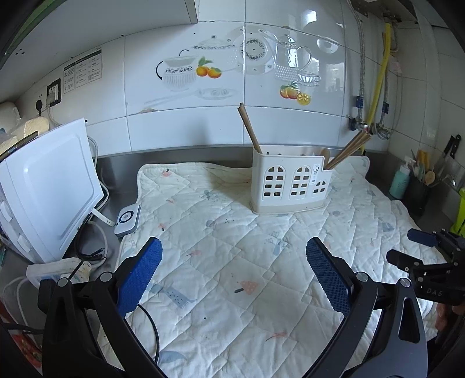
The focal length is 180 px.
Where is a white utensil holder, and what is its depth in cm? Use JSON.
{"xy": [289, 179], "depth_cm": 36.5}
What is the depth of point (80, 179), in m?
0.32
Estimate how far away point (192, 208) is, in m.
0.42
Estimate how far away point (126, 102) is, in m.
0.39
